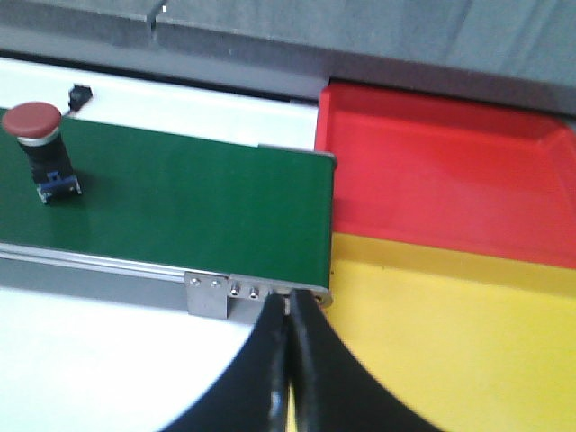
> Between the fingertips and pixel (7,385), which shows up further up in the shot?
the fingertips
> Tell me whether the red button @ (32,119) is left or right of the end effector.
left
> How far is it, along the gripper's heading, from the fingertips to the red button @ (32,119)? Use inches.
8
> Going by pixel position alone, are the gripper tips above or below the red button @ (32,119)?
below
